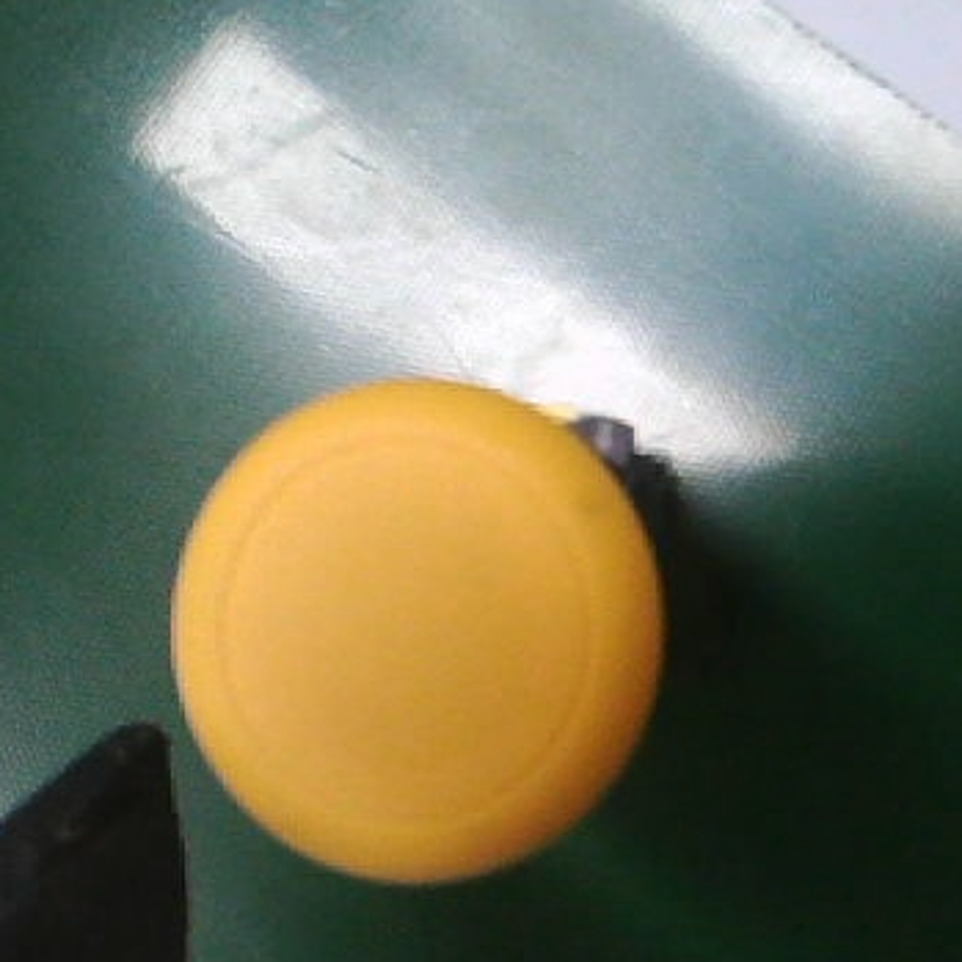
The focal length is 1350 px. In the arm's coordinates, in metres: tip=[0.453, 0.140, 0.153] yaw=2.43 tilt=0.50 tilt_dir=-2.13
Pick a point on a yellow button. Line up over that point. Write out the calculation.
Yellow button: at (420, 627)
Going straight down, the gripper lands at: (615, 823)
Error right in the picture: about -0.014 m
Error up in the picture: about 0.016 m
Picture right, in the arm's axes = (cos(yaw), sin(yaw)) = (cos(2.43), sin(2.43)) = (-0.757, 0.653)
Picture up, in the arm's axes = (-sin(yaw), cos(yaw)) = (-0.653, -0.757)
Move = error right * picture right + error up * picture up = -0.014 * (-0.757, 0.653) + 0.016 * (-0.653, -0.757) = (0.000, -0.021) m
New position = tip + move = (0.453, 0.140) + (0.000, -0.021) = (0.453, 0.119) m
Length of the move = sqrt(0.000^2 + (-0.021)^2) = 0.021 m
Lined up before the move (within 0.02 m)? 0.021 >= 0.02, so no
